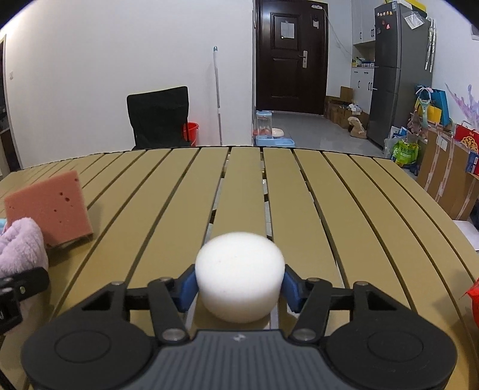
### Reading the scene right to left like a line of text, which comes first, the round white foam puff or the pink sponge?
the round white foam puff

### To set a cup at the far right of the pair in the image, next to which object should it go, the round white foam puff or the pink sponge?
the round white foam puff

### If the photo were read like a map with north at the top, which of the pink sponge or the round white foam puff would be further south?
the round white foam puff

